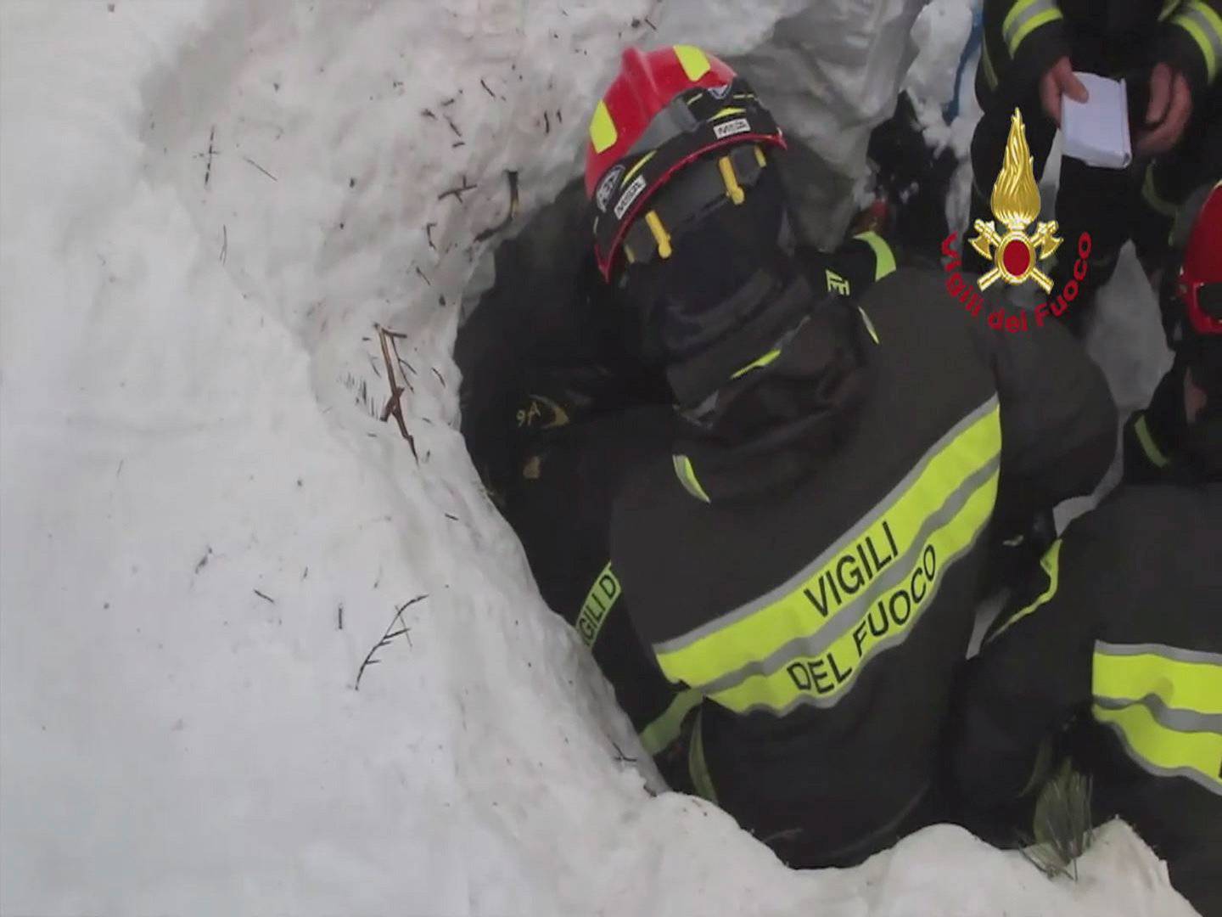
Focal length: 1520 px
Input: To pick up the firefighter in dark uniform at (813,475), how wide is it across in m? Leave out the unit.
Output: 0.62
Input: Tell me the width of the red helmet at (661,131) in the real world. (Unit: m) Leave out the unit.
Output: 0.23
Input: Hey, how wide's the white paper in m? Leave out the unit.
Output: 0.10
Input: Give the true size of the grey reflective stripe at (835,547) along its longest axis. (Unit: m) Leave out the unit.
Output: 0.50
